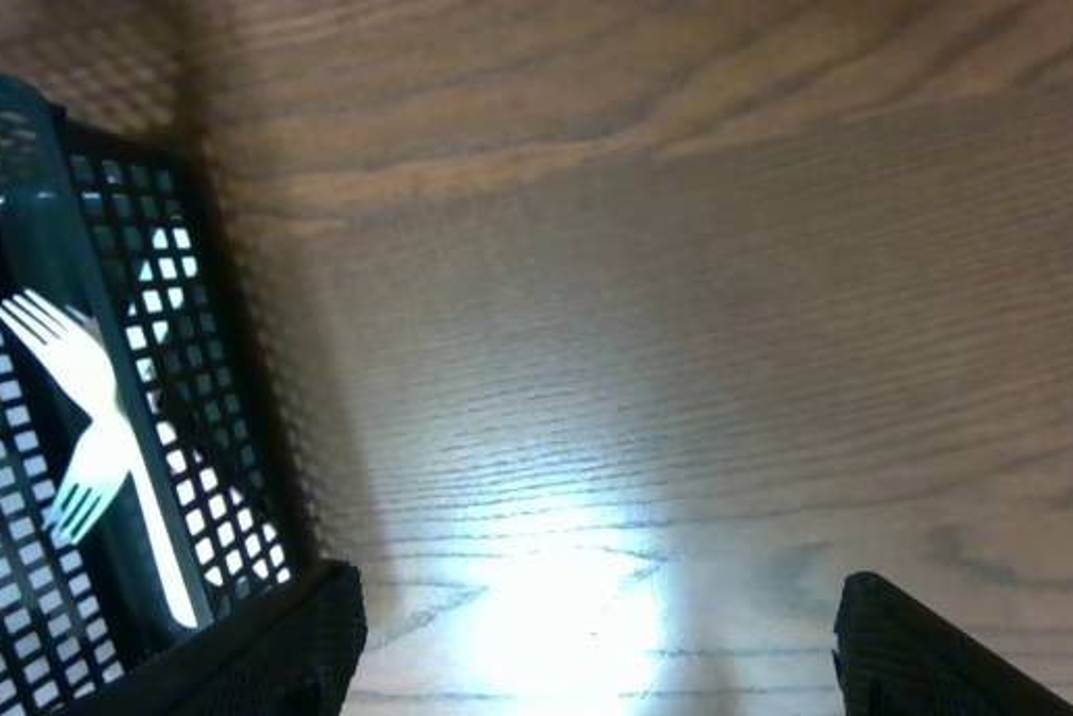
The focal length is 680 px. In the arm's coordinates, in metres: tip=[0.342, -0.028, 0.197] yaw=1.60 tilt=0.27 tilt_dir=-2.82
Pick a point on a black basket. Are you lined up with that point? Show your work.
Black basket: pixel (71, 209)
Where the gripper would land: (634, 370)
Error right in the picture ≈ -0.186 m
Error up in the picture ≈ 0.065 m
Picture right, in the arm's axes = (cos(yaw), sin(yaw)) = (cos(1.60), sin(1.60)) = (-0.029, 1.000)
Picture up, in the arm's axes = (-sin(yaw), cos(yaw)) = (-1.000, -0.029)
Move = error right · picture right + error up · picture up = -0.186 · (-0.029, 1.000) + 0.065 · (-1.000, -0.029) = (-0.060, -0.188) m
New position = tip + move = (0.342, -0.028) + (-0.060, -0.188) = (0.282, -0.216) m
Length of the move = √((-0.060)² + (-0.188)²) = 0.197 m
Lined up (within 0.02 m)? 0.197 ≥ 0.02, so no
